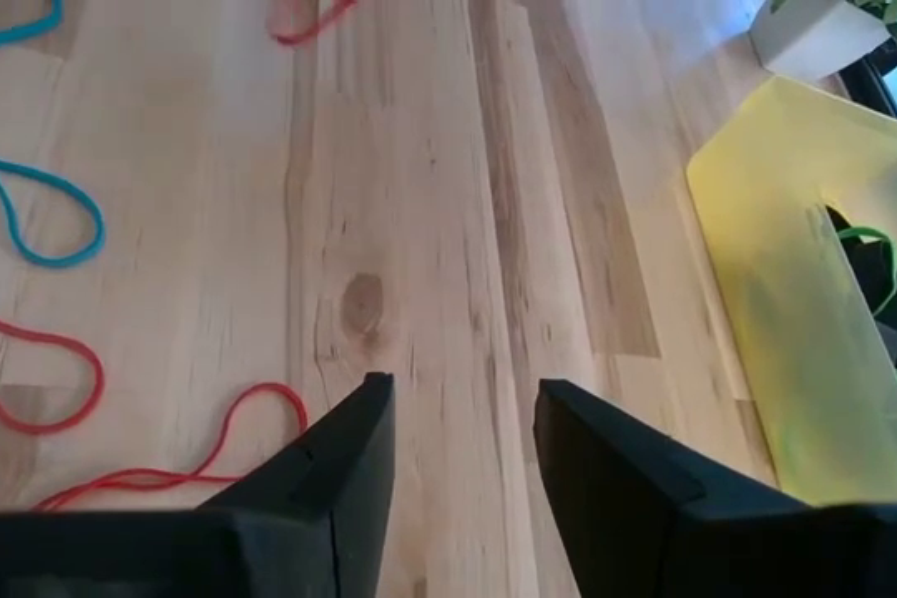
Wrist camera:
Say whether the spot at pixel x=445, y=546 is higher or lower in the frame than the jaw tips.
In the frame, the spot at pixel x=445, y=546 appears lower than the jaw tips.
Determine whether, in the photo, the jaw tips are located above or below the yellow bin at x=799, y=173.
The jaw tips appear below the yellow bin at x=799, y=173 in the photo.
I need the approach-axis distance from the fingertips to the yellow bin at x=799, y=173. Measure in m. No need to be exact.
I'd say 0.18 meters.
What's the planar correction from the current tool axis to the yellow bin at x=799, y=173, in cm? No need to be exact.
You'd move 18 centimeters right and 2 centimeters up.
